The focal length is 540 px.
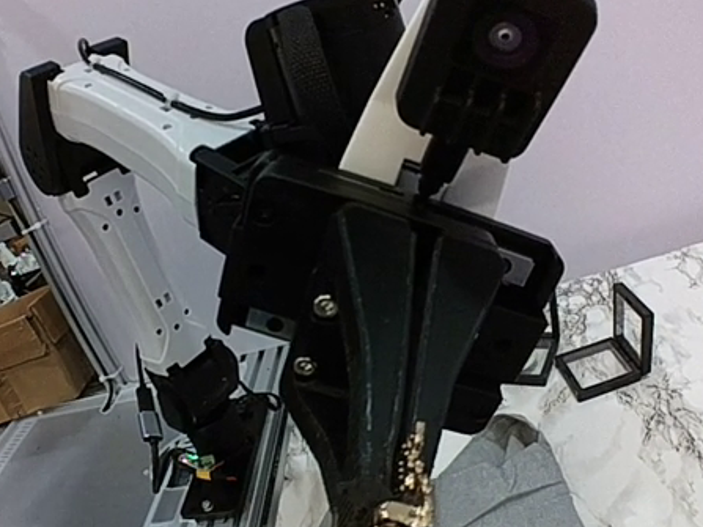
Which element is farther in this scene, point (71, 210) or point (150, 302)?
point (150, 302)

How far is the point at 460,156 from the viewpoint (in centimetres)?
14.2

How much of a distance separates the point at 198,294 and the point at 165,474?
267 millimetres

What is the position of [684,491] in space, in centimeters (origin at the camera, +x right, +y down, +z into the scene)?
(26.1, 17.2, 33.4)

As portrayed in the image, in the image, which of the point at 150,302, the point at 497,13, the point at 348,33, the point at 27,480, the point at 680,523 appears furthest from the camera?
the point at 27,480

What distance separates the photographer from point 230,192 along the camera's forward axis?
262 millimetres

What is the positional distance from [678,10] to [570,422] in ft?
1.754

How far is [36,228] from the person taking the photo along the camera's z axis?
68.7cm

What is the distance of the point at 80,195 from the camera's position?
40.7 cm

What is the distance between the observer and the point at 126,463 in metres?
0.607

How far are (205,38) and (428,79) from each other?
0.562 metres

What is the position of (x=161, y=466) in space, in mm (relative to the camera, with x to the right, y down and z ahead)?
(-222, 236, 569)

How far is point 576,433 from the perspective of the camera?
0.434m

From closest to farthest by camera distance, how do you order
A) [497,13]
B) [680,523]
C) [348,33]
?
[497,13] < [348,33] < [680,523]

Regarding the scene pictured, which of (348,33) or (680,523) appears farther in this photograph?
(680,523)

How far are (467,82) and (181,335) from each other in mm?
424

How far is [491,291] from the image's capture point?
0.428 feet

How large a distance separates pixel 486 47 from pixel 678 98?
0.664 meters

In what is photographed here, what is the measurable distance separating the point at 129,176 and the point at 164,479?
0.348 metres

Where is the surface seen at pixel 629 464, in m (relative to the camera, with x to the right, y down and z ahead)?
(0.232, 0.163, 0.381)

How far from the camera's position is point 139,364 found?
1.643ft

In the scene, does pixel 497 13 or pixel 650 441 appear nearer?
pixel 497 13

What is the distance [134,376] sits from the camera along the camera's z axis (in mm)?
794
